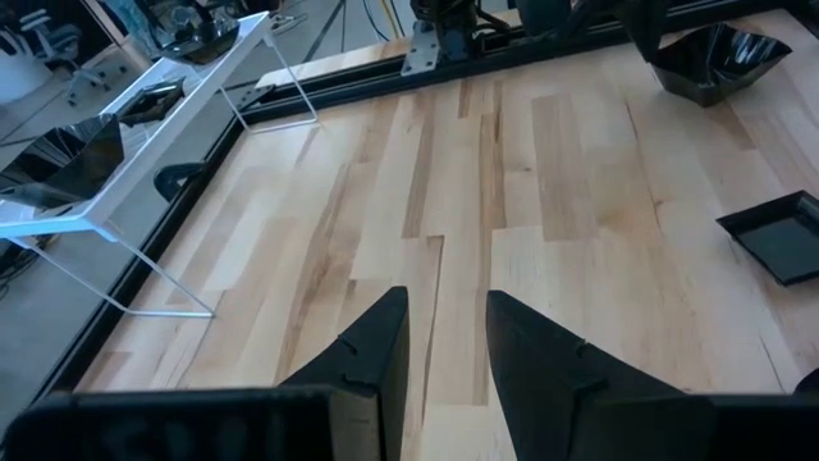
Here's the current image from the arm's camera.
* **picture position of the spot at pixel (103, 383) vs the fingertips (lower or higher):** lower
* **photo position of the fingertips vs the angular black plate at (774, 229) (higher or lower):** lower
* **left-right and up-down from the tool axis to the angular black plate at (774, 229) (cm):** right 24.7 / down 4.1
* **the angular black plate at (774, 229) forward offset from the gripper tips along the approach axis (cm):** 18.0
